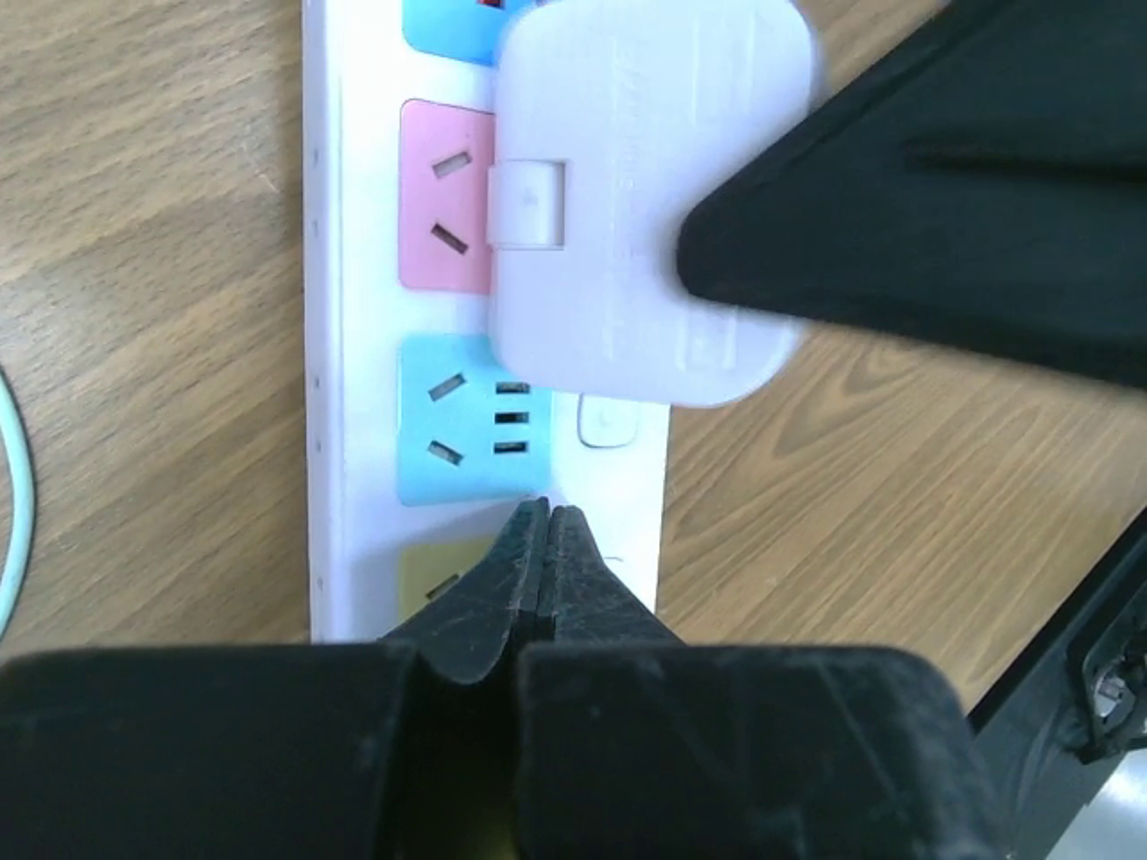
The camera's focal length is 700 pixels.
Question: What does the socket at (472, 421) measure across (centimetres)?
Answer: around 3.2 cm

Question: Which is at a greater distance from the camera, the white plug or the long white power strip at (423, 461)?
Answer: the long white power strip

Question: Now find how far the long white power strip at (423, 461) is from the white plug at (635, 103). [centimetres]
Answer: around 7.4 cm

